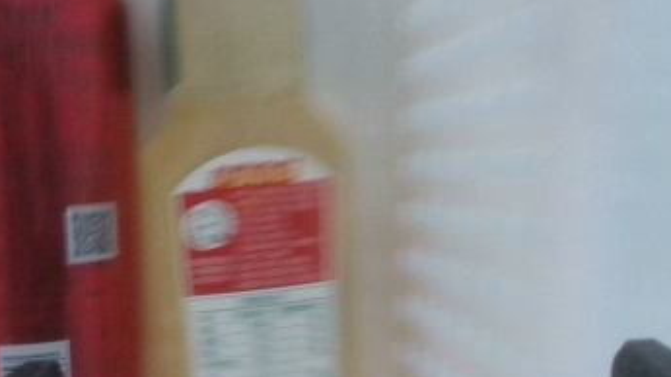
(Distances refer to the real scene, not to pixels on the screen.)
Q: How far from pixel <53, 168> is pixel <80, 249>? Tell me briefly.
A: approx 2.3 cm
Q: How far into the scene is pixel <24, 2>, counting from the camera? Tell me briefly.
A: Looks like 23.1 cm.
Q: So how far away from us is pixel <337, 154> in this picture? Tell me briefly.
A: Roughly 25.2 cm from the viewpoint.
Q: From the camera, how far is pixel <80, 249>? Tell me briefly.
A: Maybe 23.6 cm.
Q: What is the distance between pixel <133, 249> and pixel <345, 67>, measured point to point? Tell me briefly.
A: Best guess: 9.7 cm.
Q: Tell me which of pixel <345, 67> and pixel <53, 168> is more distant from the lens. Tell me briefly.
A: Looks like pixel <345, 67>.
